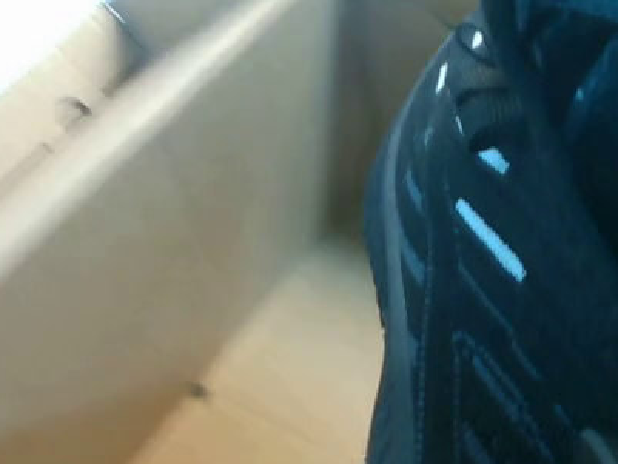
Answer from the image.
### In three-dimensional space, how far apart are the box wall seen at (111, 298) and the spot at pixel (201, 185)? In inches, please. Digits only.
2.4

### Distance of the box wall seen at (111, 298) from the lens? In inches, please. Digits only.
14.3

### Estimate depth: the spot at pixel (332, 429). In inches, please. Digits only.
15.6

### Please determine how far apart the spot at pixel (102, 324) and the spot at pixel (45, 153) are. In inches, please. Digits only.
7.3

### How far away does the spot at pixel (45, 153) sit from the point where this was shot? In inches, please. Digits only.
20.4

### How far does the spot at pixel (201, 185) lie from the point of view of this shot? In inches, please. Digits only.
15.2

### How far does the camera sit from the spot at pixel (102, 324)? In inches, please. Digits only.
14.3

### For the spot at pixel (16, 63) and the spot at pixel (227, 301), how much farther from the camera is the first? In inches, please. Digits only.
4.0

